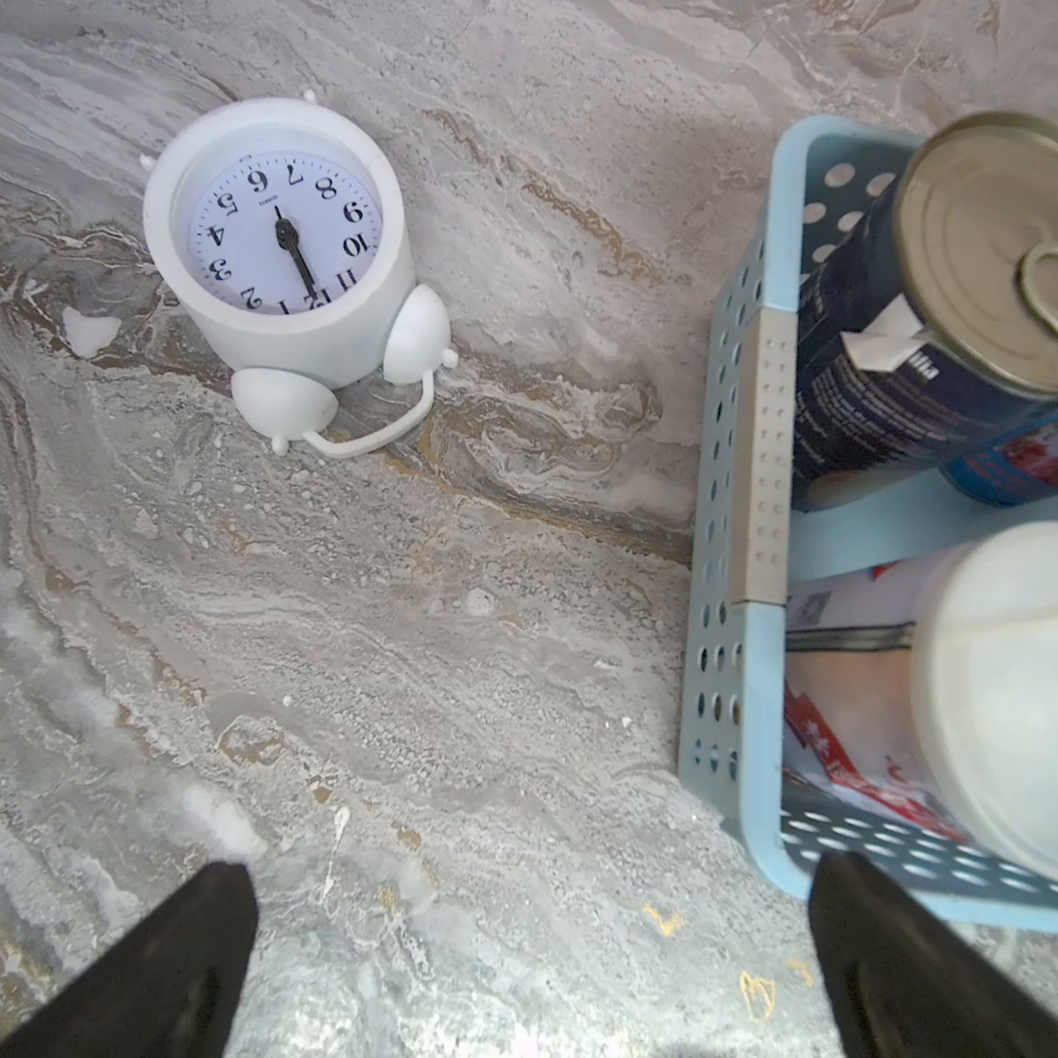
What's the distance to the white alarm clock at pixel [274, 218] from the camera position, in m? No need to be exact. 0.21 metres
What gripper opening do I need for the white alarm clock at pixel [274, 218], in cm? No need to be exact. 8 centimetres
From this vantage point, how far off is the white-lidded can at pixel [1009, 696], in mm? 113 millimetres
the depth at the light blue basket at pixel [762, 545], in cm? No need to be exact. 15 centimetres
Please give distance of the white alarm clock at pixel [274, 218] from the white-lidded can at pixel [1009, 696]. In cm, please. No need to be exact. 25 centimetres
